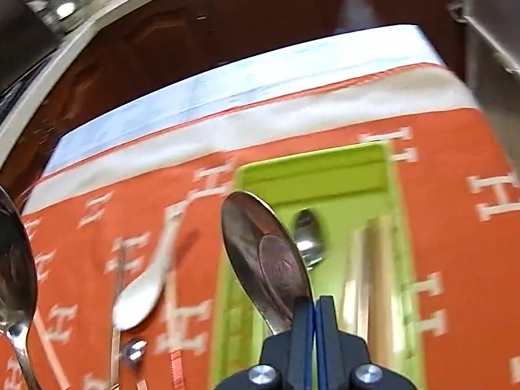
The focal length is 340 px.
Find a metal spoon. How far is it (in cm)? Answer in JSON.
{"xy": [309, 233], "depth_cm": 25.0}
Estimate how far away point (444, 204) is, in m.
0.256
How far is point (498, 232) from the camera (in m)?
0.231
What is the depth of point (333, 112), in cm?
34.6
